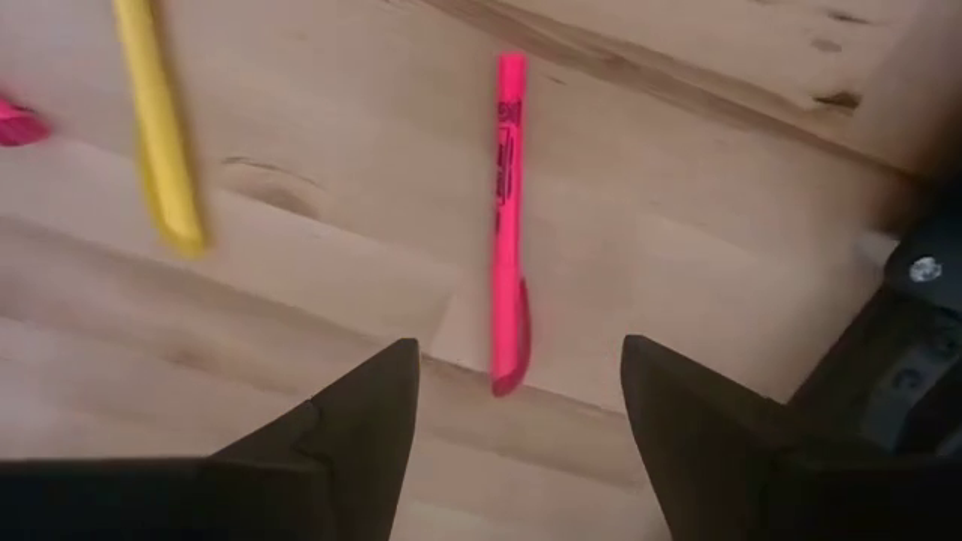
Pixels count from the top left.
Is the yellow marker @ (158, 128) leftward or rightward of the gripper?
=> To reach the yellow marker @ (158, 128), the hand has to go left.
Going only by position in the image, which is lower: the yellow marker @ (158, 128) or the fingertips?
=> The fingertips are lower in the image.
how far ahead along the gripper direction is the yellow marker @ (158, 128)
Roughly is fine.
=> The yellow marker @ (158, 128) lies ahead of the gripper tips, along the gripper axis, by 0.08 metres.
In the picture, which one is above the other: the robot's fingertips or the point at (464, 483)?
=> In the picture, the robot's fingertips are above the point at (464, 483).
